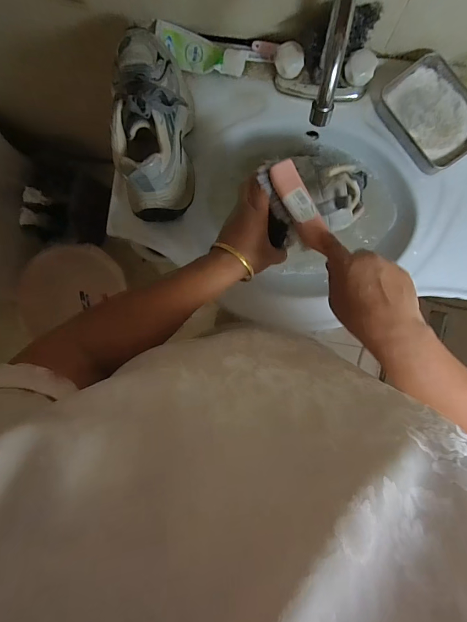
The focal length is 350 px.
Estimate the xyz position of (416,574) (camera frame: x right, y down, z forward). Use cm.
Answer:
(7.4, 10.7, 14.1)

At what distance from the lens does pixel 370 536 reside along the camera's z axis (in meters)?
0.142

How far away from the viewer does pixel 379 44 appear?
1.635 ft

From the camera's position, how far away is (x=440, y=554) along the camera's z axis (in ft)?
0.486

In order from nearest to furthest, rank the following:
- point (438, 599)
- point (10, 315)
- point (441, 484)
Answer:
1. point (438, 599)
2. point (441, 484)
3. point (10, 315)

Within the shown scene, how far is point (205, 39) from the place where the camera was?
52.7 centimetres

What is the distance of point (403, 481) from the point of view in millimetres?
166

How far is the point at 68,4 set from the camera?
0.513 metres

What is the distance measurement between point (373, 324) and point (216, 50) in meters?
0.491

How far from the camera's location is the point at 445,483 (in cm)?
17.4

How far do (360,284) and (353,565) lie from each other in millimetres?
230

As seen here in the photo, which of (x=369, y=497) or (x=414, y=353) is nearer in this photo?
(x=369, y=497)

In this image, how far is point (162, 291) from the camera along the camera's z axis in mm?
350

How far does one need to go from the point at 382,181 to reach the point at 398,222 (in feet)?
0.237

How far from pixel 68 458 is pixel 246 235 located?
0.322 metres

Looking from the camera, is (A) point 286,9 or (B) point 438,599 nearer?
(B) point 438,599

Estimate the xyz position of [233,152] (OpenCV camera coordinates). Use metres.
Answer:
(0.000, -0.258, 0.566)

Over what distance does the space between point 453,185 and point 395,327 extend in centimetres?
35.5

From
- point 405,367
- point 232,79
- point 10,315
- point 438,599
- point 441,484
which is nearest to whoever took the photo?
point 438,599

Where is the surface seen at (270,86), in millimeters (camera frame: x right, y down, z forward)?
(57, -350, 543)

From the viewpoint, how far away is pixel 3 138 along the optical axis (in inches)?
37.00

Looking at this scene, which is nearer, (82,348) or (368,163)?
(82,348)

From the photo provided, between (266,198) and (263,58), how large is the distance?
275mm
